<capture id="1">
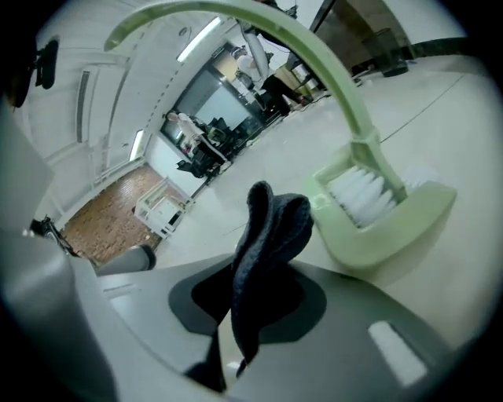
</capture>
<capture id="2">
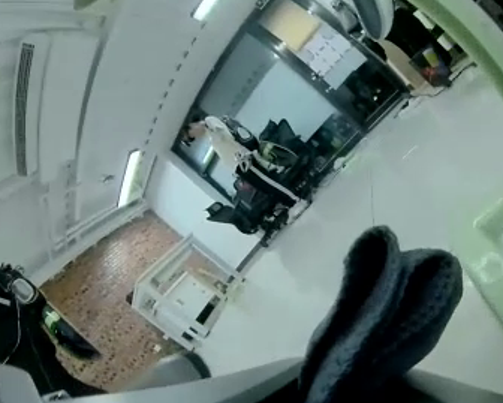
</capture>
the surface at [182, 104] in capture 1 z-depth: 9 feet
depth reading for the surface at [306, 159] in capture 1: 1 foot
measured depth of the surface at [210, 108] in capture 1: 9 feet
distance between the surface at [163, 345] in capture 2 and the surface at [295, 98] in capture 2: 14 feet
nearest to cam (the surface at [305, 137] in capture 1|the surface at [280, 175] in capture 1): the surface at [280, 175] in capture 1
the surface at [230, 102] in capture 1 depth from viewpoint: 9 feet
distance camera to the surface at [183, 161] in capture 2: 15 feet
